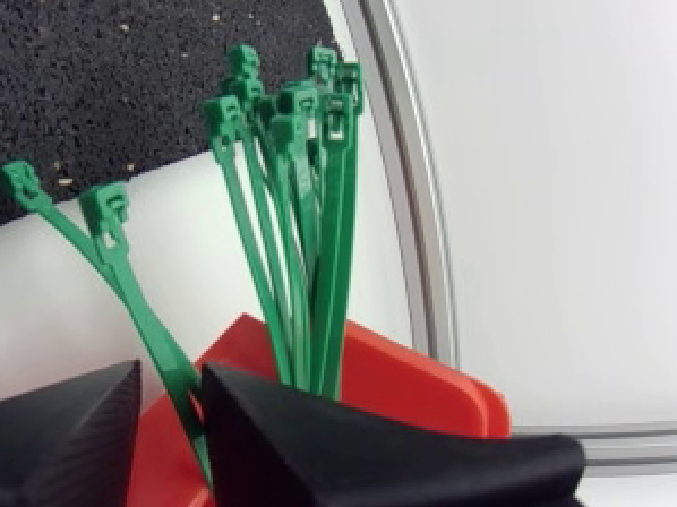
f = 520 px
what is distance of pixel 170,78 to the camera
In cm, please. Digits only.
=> 18.3
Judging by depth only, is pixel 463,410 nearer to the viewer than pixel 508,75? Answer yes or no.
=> yes
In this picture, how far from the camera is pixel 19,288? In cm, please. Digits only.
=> 13.1
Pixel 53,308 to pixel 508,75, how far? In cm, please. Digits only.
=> 41.3
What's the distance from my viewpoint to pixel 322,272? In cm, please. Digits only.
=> 14.1
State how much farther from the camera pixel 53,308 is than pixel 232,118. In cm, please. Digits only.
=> 3.4
